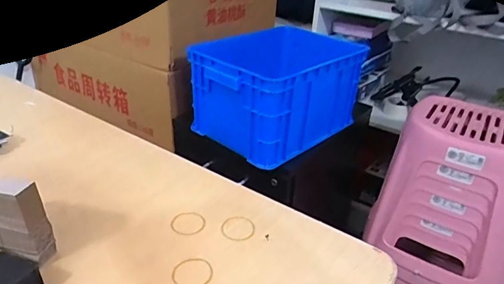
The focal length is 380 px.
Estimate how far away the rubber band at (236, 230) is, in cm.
55.5
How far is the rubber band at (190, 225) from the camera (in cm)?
55.9
